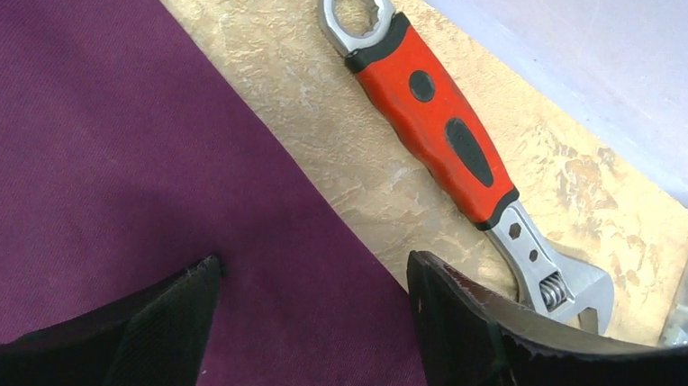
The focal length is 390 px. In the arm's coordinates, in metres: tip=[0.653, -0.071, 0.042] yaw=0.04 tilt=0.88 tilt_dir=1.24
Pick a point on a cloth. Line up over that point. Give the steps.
Cloth: pixel (132, 155)
Spot straight below the gripper: (303, 249)
Gap right in the picture ≈ -0.064 m
Gap up in the picture ≈ 0.039 m
Picture right, in the arm's axes = (cos(yaw), sin(yaw)) = (cos(0.04), sin(0.04)) = (0.999, 0.040)
Picture up, in the arm's axes = (-sin(yaw), cos(yaw)) = (-0.040, 0.999)
Move = gap right × picture right + gap up × picture up = -0.064 × (0.999, 0.040) + 0.039 × (-0.040, 0.999) = (-0.065, 0.036) m
Goal = tip + move = (0.653, -0.071) + (-0.065, 0.036) = (0.588, -0.035) m
Distance to move = √((-0.065)² + 0.036²) = 0.074 m
Lined up before the move (within 0.02 m)? 0.074 ≥ 0.02, so no
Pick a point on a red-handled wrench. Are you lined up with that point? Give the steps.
Red-handled wrench: pixel (439, 128)
Spot straight below the gripper: (303, 249)
Gap right in the picture ≈ 0.057 m
Gap up in the picture ≈ 0.053 m
Picture right, in the arm's axes = (cos(yaw), sin(yaw)) = (cos(0.04), sin(0.04)) = (0.999, 0.040)
Picture up, in the arm's axes = (-sin(yaw), cos(yaw)) = (-0.040, 0.999)
Move = gap right × picture right + gap up × picture up = 0.057 × (0.999, 0.040) + 0.053 × (-0.040, 0.999) = (0.055, 0.055) m
Goal = tip + move = (0.653, -0.071) + (0.055, 0.055) = (0.708, -0.016) m
Distance to move = √(0.055² + 0.055²) = 0.078 m
Lined up (within 0.02 m)? 0.078 ≥ 0.02, so no
